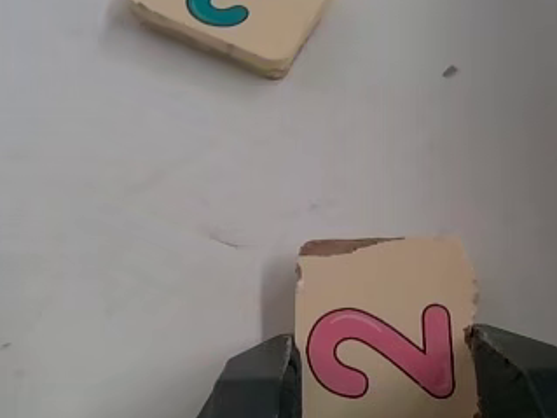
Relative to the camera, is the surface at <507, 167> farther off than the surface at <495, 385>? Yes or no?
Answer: Yes.
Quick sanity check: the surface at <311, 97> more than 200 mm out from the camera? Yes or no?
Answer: No.
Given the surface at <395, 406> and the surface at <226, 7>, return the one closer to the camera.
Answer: Of the surface at <395, 406> and the surface at <226, 7>, nearest the camera position is the surface at <395, 406>.
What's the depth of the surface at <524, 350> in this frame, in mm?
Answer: The surface at <524, 350> appears at a camera distance of 85 mm.
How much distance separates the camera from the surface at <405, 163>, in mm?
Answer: Judging by eye, the surface at <405, 163> is 122 mm from the camera.
